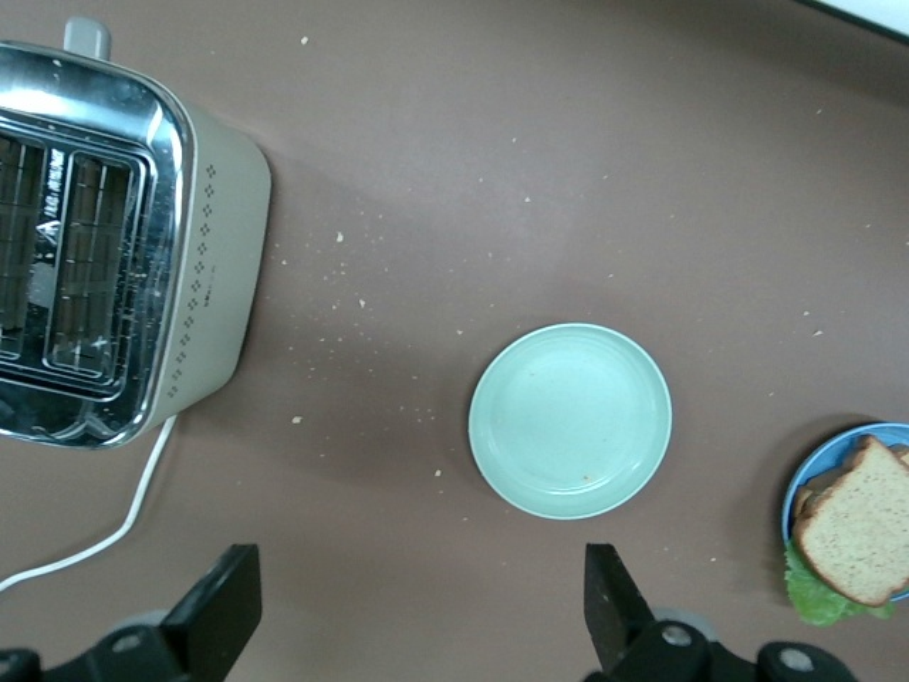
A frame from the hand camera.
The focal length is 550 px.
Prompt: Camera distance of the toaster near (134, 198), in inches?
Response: 13.2 in

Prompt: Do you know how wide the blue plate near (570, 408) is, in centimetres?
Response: 20.0 cm

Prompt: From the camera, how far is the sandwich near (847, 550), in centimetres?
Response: 53.3 cm

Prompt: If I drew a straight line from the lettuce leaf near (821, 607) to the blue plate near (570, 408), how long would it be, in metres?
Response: 0.323 m

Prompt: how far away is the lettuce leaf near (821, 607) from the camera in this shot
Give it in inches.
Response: 21.6 in

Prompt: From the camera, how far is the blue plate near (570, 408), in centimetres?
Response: 55.0 cm

